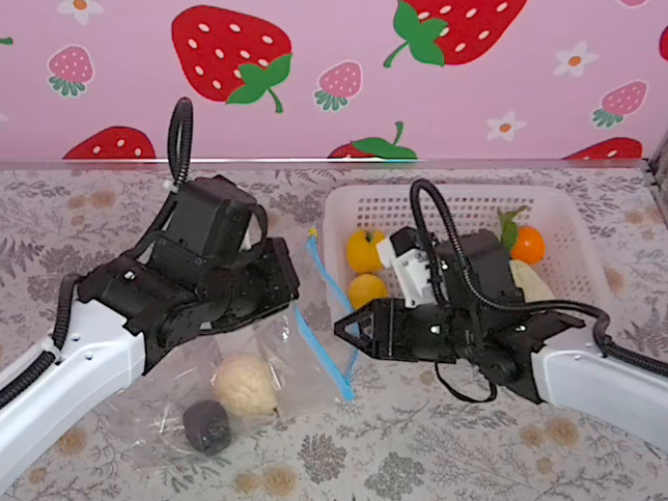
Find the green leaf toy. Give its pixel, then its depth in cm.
(511, 231), 106.7 cm
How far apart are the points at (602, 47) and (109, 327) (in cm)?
90.1
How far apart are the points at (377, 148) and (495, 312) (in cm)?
58.2
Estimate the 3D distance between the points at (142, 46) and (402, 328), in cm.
58.4
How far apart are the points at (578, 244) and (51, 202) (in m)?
0.781
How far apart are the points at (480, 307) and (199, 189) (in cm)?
29.6
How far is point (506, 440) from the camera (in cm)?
93.8
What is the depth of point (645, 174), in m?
1.256
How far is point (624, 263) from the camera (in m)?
1.114
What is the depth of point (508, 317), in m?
0.730
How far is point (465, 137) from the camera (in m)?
1.243
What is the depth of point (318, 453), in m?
0.931
